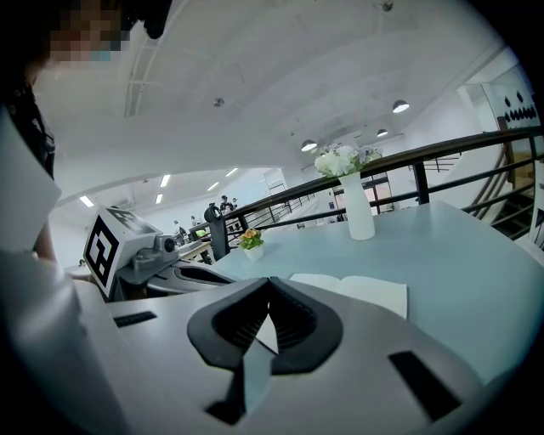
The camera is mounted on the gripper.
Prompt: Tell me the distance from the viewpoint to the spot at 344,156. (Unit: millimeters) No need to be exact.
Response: Somewhere near 341 mm.

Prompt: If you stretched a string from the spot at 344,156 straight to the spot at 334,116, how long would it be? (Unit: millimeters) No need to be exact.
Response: Estimated: 5295 mm.

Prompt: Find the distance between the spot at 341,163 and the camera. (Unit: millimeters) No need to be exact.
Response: Roughly 349 mm.

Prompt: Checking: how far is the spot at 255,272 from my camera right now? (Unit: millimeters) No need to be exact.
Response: Its depth is about 471 mm.

